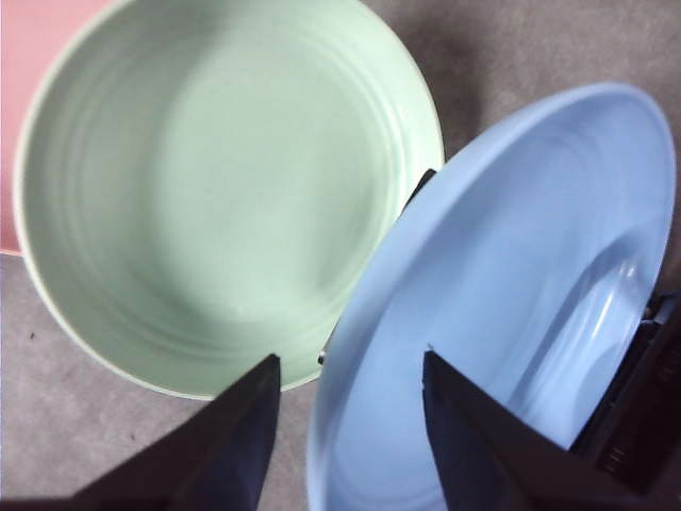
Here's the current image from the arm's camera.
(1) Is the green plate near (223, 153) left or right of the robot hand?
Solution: For the green plate near (223, 153), it's left.
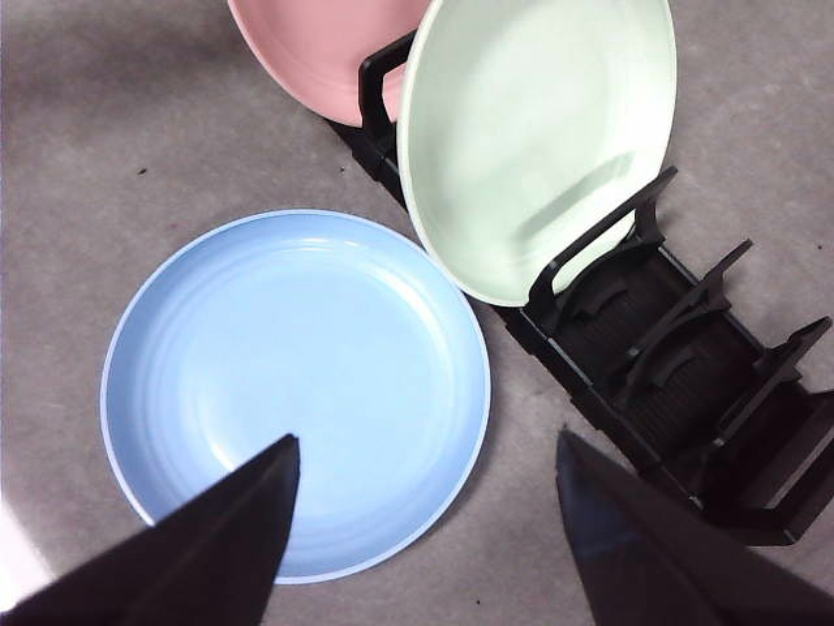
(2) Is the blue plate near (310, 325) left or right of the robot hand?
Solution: For the blue plate near (310, 325), it's left.
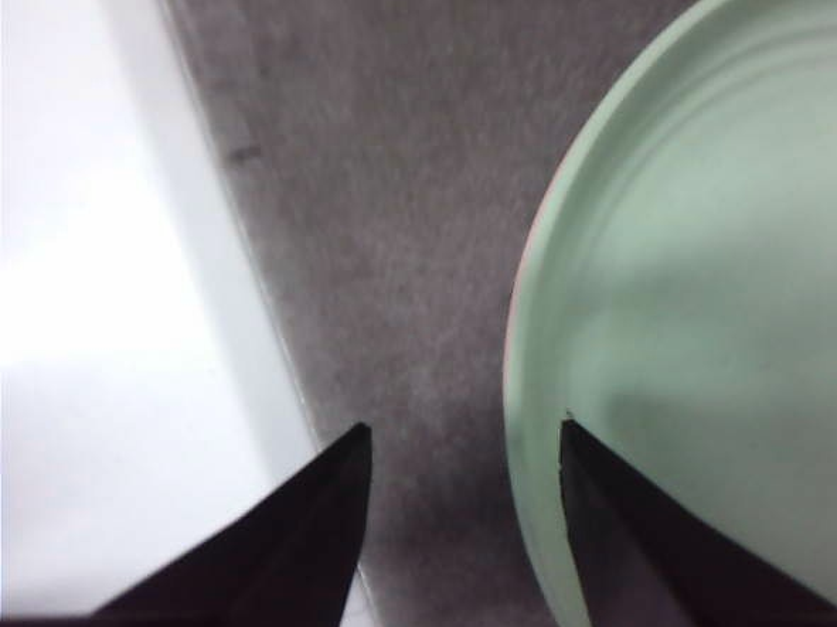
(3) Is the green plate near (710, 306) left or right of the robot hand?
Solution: For the green plate near (710, 306), it's right.
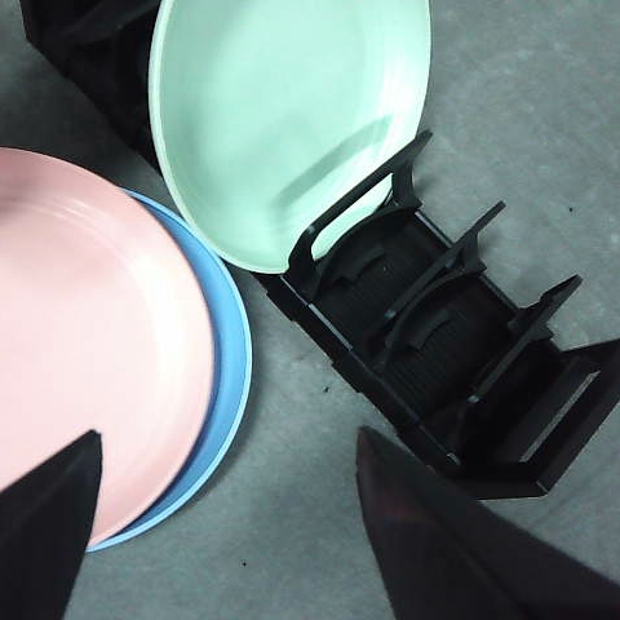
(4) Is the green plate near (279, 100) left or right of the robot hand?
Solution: For the green plate near (279, 100), it's right.
